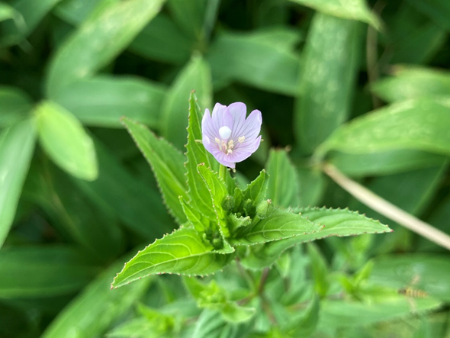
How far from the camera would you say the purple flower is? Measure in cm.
Roughly 11.8cm.
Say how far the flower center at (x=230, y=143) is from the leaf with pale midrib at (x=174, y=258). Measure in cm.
2.2cm
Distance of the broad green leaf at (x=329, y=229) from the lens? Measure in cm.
It's about 11.6cm away.
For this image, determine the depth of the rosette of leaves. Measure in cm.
The depth is 11.7cm.
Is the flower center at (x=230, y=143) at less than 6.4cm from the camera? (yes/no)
No
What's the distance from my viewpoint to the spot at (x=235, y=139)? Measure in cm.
Around 11.9cm.
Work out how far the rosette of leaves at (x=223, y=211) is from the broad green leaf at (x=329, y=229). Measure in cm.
My estimate is 1.9cm.
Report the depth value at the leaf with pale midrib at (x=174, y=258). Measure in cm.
I'd estimate 11.5cm.
